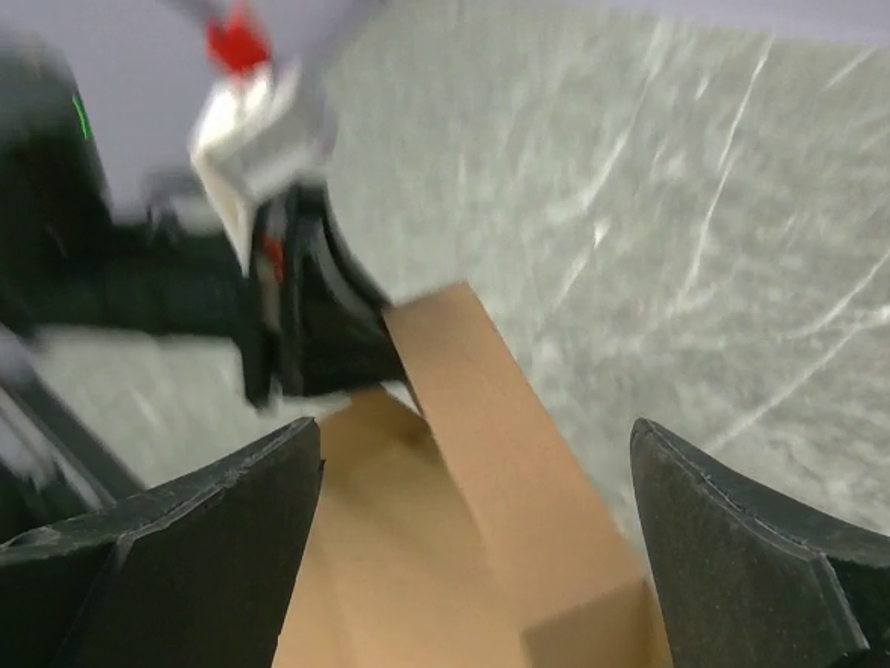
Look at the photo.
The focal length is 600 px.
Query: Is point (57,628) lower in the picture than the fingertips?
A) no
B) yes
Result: B)
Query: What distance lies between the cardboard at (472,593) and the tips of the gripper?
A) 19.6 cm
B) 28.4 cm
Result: A)
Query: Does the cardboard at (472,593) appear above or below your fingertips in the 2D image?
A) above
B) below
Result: B)
